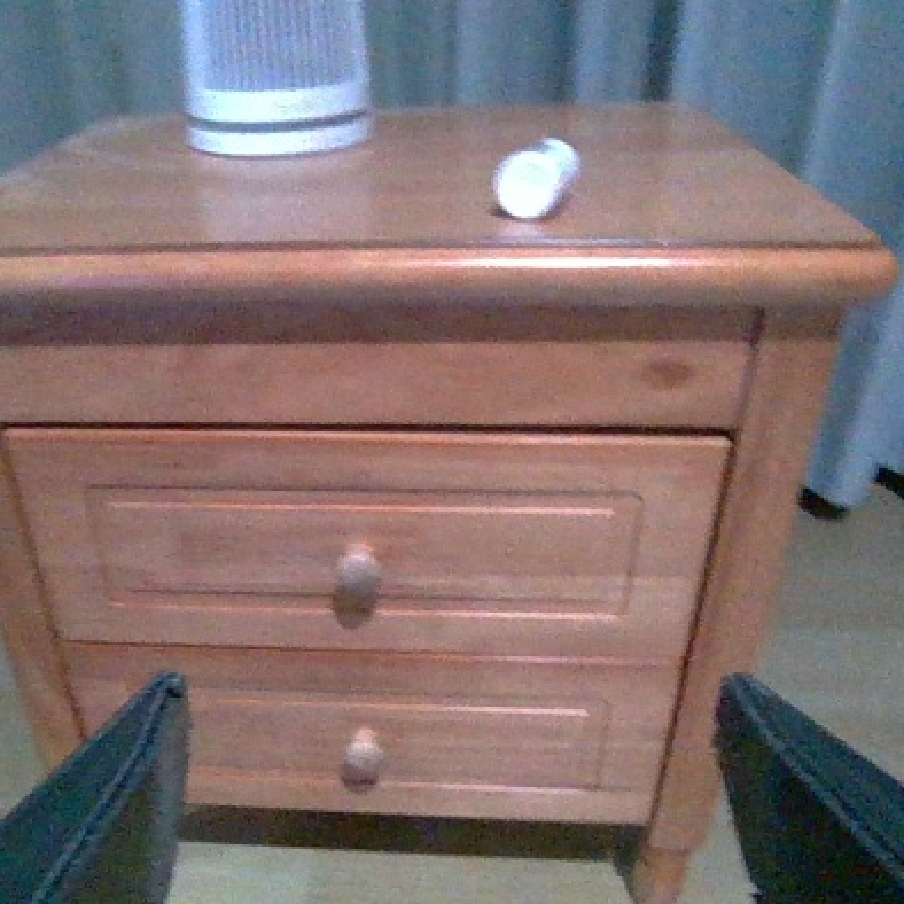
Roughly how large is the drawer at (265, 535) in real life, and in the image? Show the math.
Real size ~ 37.9 cm
Edges: (27, 528), (704, 549)
Apparent size = sqrt((704 - 27)**2 + (549 - 528)**2) = 677 px
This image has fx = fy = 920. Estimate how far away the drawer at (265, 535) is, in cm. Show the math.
Distance from the camera = focal length * real size / apparent size = 920 * 37.9 / 677 = 51.5 cm
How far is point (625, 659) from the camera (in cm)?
54.0
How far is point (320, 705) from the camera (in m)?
0.578
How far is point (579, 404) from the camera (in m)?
0.458
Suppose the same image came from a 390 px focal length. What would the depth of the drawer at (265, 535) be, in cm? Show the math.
Distance from the camera = focal length * real size / apparent size = 390 * 37.9 / 677 = 21.8 cm
